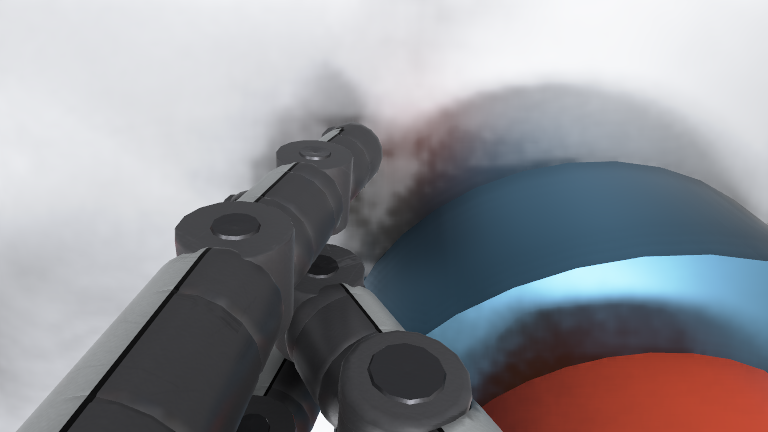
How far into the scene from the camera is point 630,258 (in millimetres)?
107

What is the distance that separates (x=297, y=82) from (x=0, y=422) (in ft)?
0.62

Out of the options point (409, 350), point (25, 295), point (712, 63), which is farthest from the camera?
point (25, 295)

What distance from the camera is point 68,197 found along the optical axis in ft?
0.51

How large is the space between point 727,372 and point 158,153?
0.16m

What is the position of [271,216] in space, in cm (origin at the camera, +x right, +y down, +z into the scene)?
(-1.8, 0.0, 8.1)

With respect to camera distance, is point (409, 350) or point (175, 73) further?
point (175, 73)

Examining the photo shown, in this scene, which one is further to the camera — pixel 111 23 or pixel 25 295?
pixel 25 295

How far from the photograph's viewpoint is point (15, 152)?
0.15m

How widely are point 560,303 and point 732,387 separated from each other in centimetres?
4.0

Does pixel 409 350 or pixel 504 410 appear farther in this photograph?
pixel 504 410

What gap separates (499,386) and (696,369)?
43 millimetres

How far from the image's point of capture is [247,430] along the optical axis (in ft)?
0.33

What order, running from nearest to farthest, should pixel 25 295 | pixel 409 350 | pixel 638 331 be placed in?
1. pixel 409 350
2. pixel 638 331
3. pixel 25 295

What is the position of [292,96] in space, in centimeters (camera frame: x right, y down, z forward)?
(-2.5, -3.3, 14.1)

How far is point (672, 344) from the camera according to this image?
11.6 cm

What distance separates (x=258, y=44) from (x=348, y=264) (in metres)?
0.07

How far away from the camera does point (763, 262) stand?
4.24 inches

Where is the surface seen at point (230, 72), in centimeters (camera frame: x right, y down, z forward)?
(-4.1, -3.9, 13.7)

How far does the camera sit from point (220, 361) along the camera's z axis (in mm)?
57

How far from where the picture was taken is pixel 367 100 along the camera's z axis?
0.14 meters

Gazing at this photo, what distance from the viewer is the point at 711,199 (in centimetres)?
13.7

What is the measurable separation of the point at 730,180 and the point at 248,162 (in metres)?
0.14
